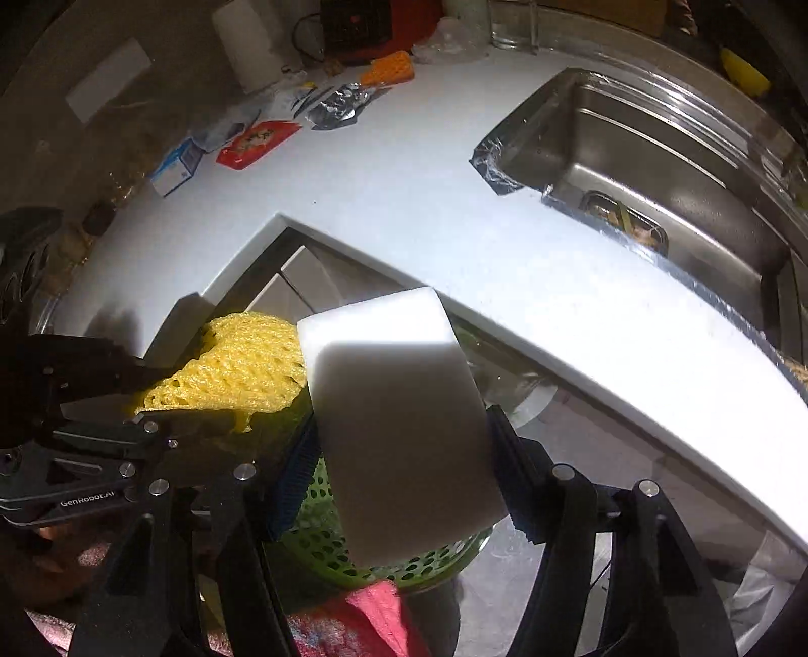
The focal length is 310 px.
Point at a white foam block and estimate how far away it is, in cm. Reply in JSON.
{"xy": [399, 420], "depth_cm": 10.5}
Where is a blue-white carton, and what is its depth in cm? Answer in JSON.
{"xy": [174, 170], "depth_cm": 30.8}
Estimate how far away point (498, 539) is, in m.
0.766
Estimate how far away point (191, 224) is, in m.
0.264
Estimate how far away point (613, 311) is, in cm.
13.9
